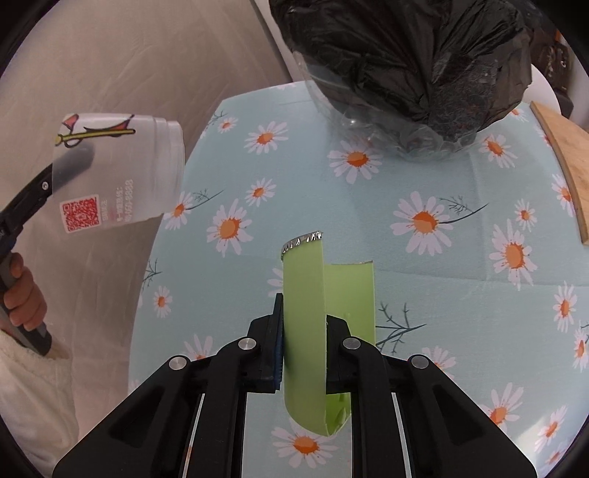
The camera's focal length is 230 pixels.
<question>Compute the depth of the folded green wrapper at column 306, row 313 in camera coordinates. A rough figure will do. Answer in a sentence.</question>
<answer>The depth of the folded green wrapper at column 306, row 313 is 8 centimeters.</answer>
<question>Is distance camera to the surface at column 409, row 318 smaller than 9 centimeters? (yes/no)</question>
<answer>no</answer>
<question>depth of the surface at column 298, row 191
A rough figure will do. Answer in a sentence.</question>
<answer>In camera coordinates, the surface at column 298, row 191 has a depth of 24 centimeters.</answer>
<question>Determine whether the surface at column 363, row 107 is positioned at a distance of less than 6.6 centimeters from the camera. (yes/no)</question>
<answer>no</answer>
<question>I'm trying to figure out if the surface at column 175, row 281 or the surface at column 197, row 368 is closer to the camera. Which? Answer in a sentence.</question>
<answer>When the surface at column 175, row 281 and the surface at column 197, row 368 are compared by distance to the camera, the closer is the surface at column 197, row 368.</answer>
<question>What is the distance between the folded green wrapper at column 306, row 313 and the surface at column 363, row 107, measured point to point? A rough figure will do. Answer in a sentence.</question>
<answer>The segment joining the folded green wrapper at column 306, row 313 and the surface at column 363, row 107 has a length of 16 centimeters.</answer>
